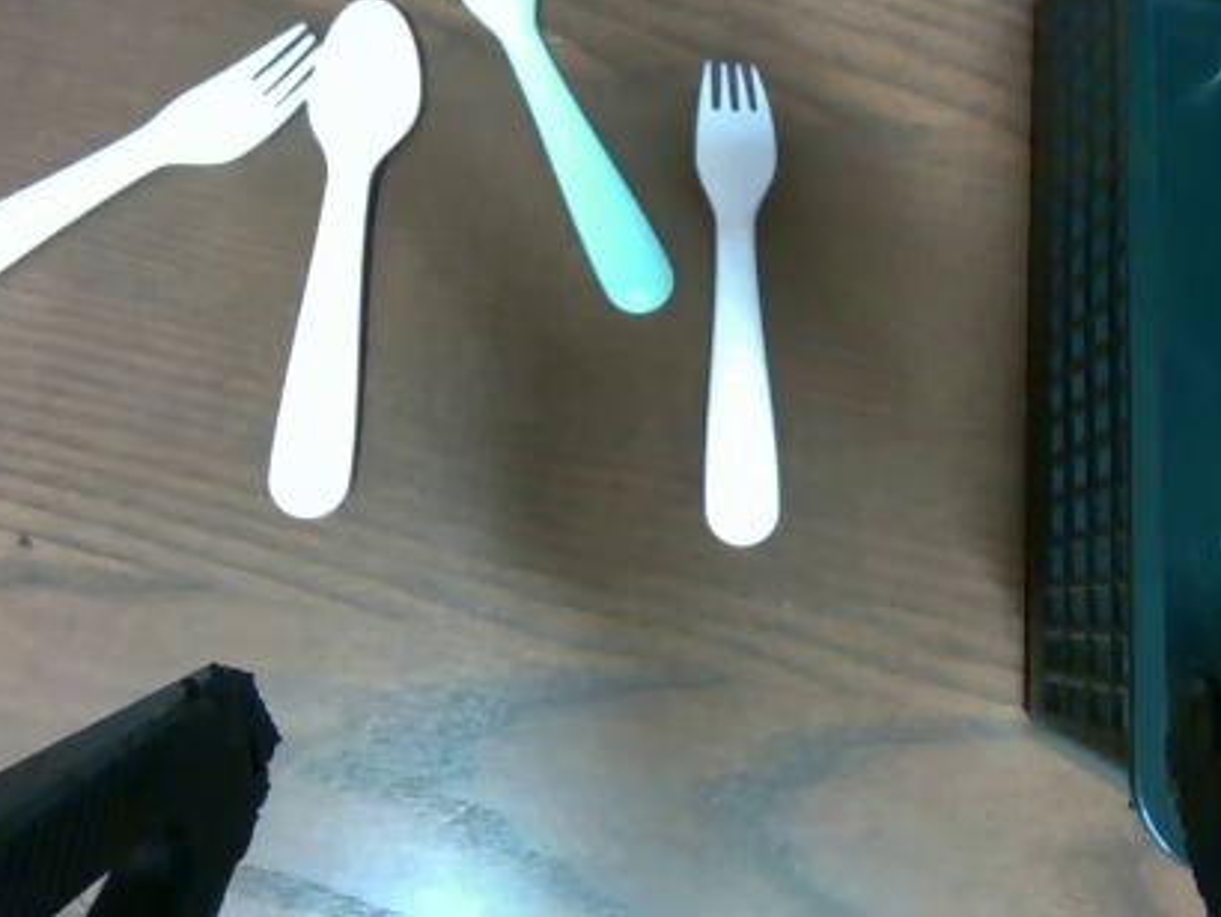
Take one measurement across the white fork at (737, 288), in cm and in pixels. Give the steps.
Real span ~ 15.8 cm
Edge pixels: (736, 66), (740, 546)
Span in the image = sqrt((740 - 736)**2 + (546 - 66)**2) = 480 px
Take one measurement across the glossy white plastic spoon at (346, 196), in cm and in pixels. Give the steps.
Real span ~ 16.6 cm
Edge pixels: (288, 512), (383, 0)
Span in the image = sqrt((383 - 288)**2 + (512 - 0)**2) = 521 px
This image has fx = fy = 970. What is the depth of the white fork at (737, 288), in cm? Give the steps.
Depth = focal length * real span / span in the image = 970 * 15.8 / 480 = 31.9 cm
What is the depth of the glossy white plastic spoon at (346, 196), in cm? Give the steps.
Depth = focal length * real span / span in the image = 970 * 16.6 / 521 = 30.9 cm
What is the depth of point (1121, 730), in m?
0.221
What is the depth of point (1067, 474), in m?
0.270
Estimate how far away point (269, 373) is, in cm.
28.3
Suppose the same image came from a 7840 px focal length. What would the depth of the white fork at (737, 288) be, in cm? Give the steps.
Depth = focal length * real span / span in the image = 7840 * 15.8 / 480 = 258.1 cm
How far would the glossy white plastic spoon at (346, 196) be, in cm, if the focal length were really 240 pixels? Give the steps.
Depth = focal length * real span / span in the image = 240 * 16.6 / 521 = 7.6 cm
